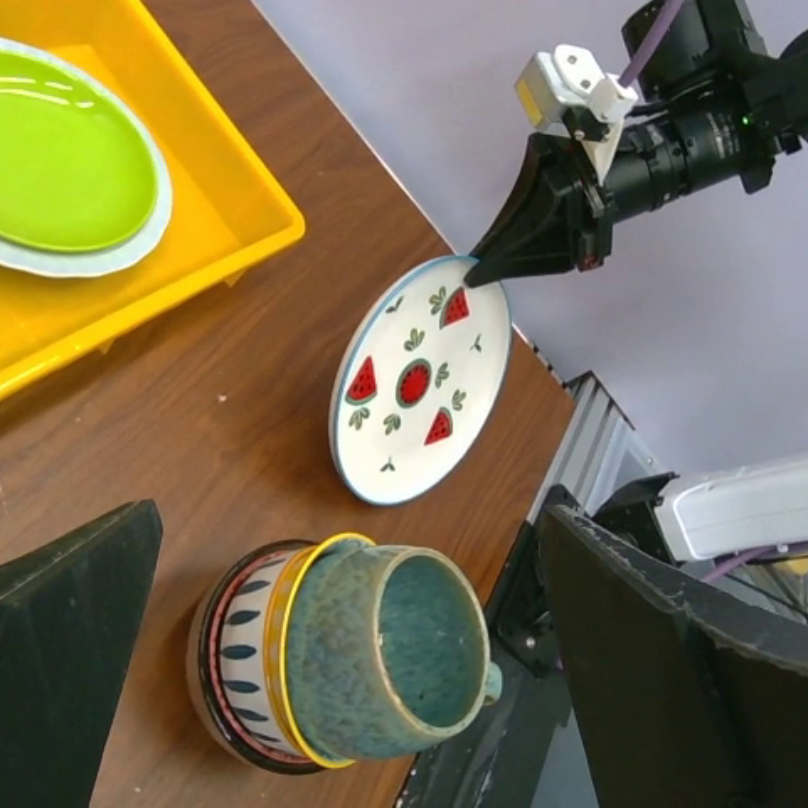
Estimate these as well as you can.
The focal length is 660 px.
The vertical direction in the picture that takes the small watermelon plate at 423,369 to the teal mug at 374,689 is down.
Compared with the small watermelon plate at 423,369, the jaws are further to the left in the image.
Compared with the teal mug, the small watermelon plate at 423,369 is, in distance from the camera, farther.
